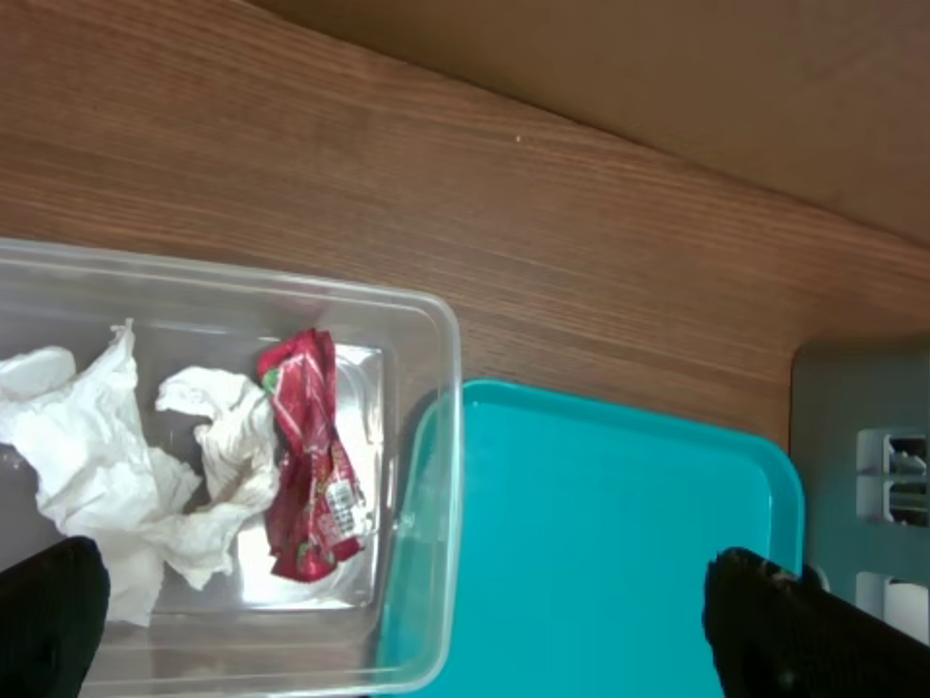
**Along the approach direction, how far must the gripper still advance to reach the red wrapper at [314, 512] in millimeters? Roughly is fine.**
About 199 millimeters.

**From the wrist camera view, is the red wrapper on the gripper's left side? Return a boolean.**
True

